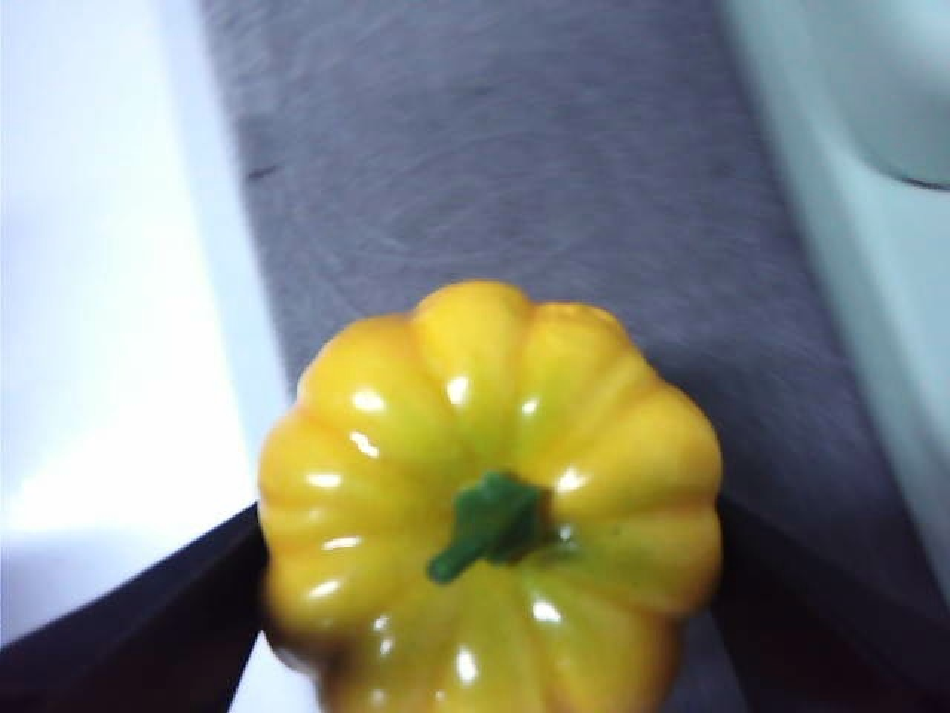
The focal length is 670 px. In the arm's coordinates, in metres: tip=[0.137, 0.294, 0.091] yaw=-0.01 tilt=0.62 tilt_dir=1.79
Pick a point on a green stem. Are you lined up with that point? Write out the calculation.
Green stem: pixel (489, 523)
Spot straight below the gripper: (492, 514)
Error right in the picture: about 0.005 m
Error up in the picture: about -0.001 m
Picture right, in the arm's axes = (cos(yaw), sin(yaw)) = (cos(-0.01), sin(-0.01)) = (1.000, -0.010)
Picture up, in the arm's axes = (-sin(yaw), cos(yaw)) = (0.010, 1.000)
Move = error right * picture right + error up * picture up = 0.005 * (1.000, -0.010) + (-0.001) * (0.010, 1.000) = (0.005, -0.001) m
Target = tip + move = (0.137, 0.294) + (0.005, -0.001) = (0.142, 0.293) m
Length of the move = sqrt(0.005^2 + (-0.001)^2) = 0.005 m
Lined up (within 0.02 m)? 0.005 < 0.02, so yes
